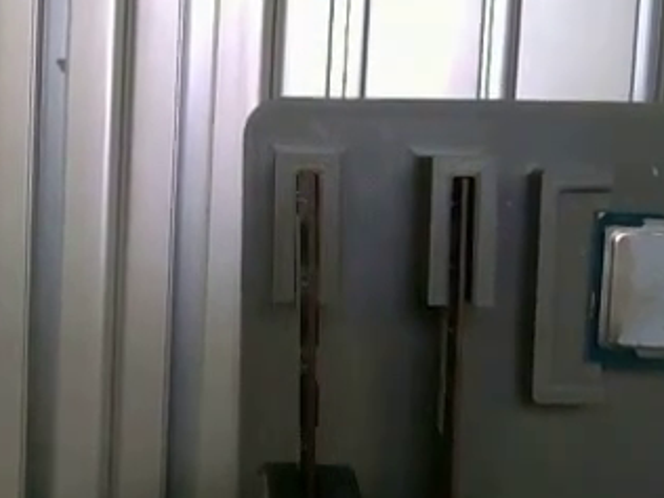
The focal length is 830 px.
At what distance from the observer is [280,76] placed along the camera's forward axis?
21.8 centimetres

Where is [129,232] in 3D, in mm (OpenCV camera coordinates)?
(-55, -5, 220)

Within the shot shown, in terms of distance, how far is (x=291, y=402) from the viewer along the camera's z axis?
0.217 m

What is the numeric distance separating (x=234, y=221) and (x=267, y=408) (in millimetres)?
50

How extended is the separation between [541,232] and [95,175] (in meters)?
0.115

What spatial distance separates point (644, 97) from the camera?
0.730 ft

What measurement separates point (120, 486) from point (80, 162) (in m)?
0.090

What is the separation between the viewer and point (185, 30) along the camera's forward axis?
0.217m

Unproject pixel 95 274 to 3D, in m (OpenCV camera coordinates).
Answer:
(-0.064, 0.007, 0.220)

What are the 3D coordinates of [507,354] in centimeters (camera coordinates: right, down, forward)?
(4.4, 2.7, 21.8)

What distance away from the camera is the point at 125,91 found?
217 millimetres

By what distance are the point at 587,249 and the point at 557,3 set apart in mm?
65

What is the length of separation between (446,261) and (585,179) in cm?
4.0

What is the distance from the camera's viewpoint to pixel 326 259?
213 mm

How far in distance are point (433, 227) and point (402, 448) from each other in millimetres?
61

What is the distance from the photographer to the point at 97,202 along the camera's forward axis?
21.9 cm

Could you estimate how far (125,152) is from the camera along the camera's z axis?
21.8 cm

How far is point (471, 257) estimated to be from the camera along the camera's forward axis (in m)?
0.199
